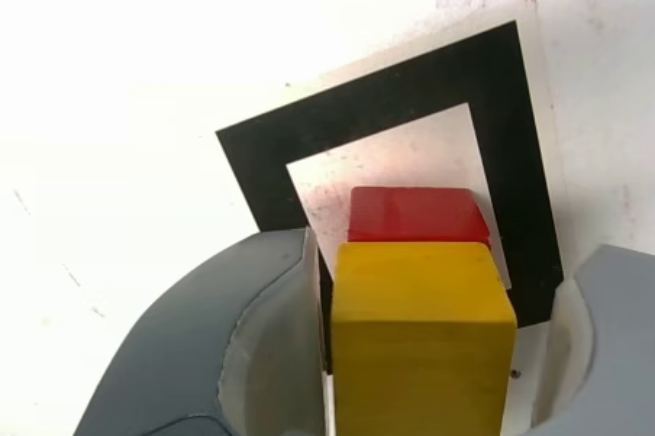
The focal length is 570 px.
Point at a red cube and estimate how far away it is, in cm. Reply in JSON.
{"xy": [416, 216], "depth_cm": 16.8}
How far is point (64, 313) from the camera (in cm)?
22.9
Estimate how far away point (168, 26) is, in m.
0.171
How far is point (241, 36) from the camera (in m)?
0.171
